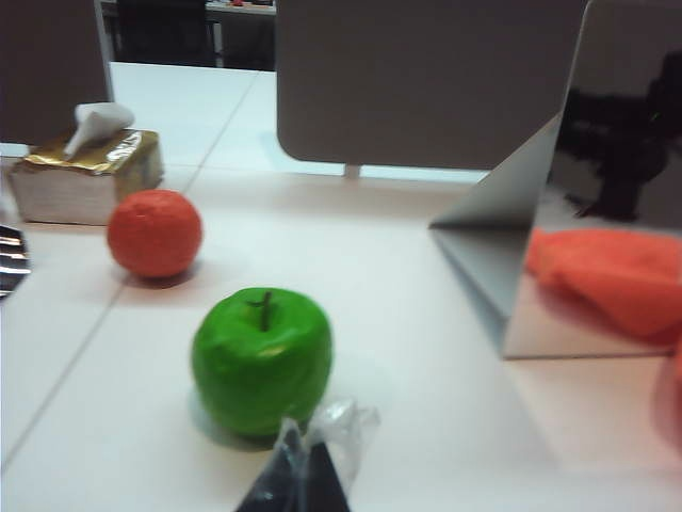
- point x=113, y=396-the green apple at x=263, y=360 closer to camera: The green apple at x=263, y=360.
- the tissue box at x=86, y=176 depth value: 45.7 centimeters.
- point x=309, y=276 distance to camera: 43.3 centimeters.
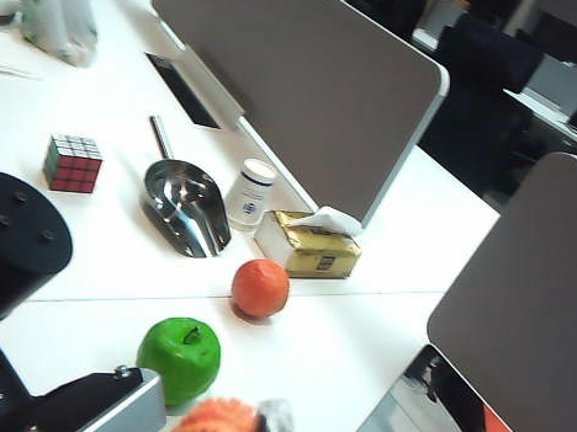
- point x=421, y=243-the metal scoop at x=185, y=208 closer to camera: The metal scoop at x=185, y=208.
- the puzzle cube at x=73, y=164 depth value: 75.7 centimeters.
- the orange fruit at x=259, y=287 distance to camera: 68.1 centimeters.
